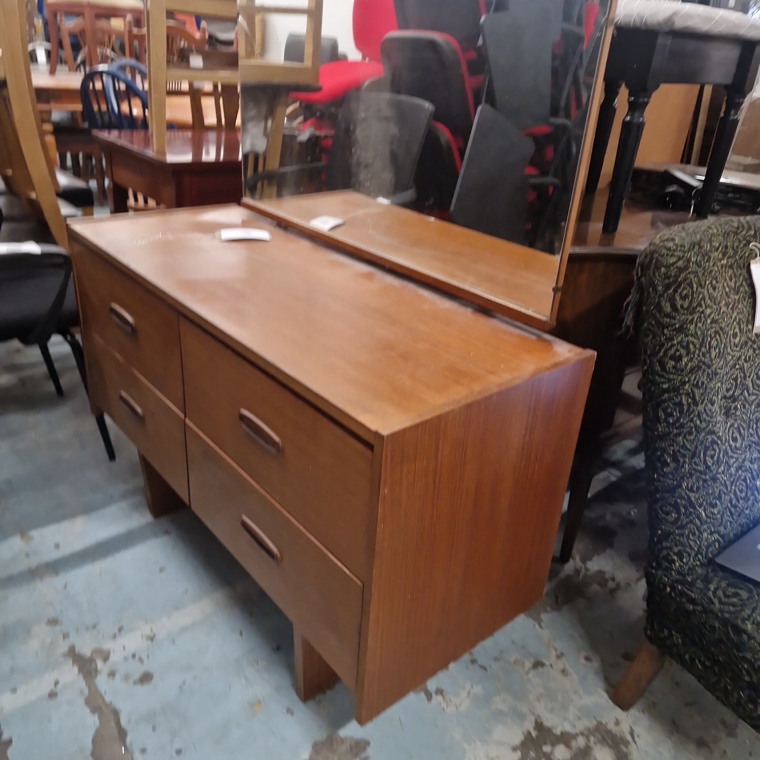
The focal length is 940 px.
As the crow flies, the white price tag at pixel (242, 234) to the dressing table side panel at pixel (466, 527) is 66.5 cm.
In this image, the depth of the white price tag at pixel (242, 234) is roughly 155.8 cm.
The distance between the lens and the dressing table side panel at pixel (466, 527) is 117.4 cm.
